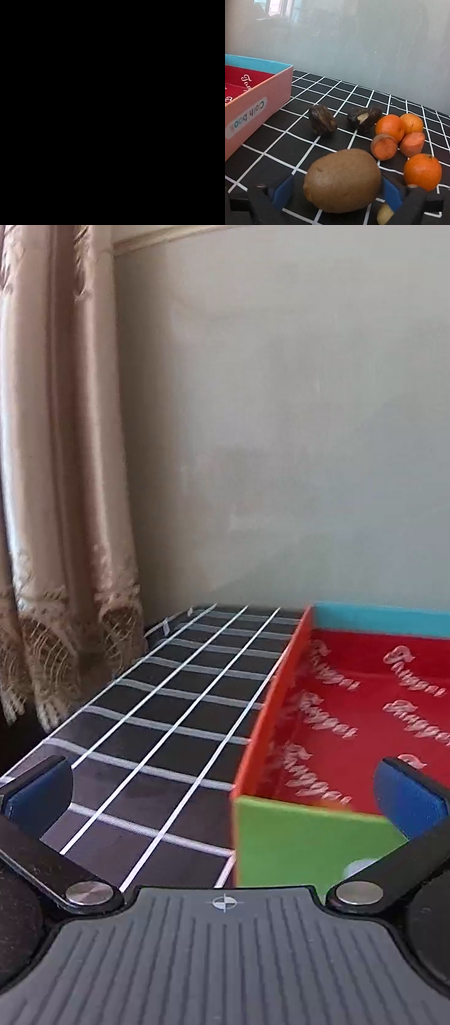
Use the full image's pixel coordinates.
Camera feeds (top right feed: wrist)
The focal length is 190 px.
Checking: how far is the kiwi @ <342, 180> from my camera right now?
12.4 cm
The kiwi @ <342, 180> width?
5.8 cm
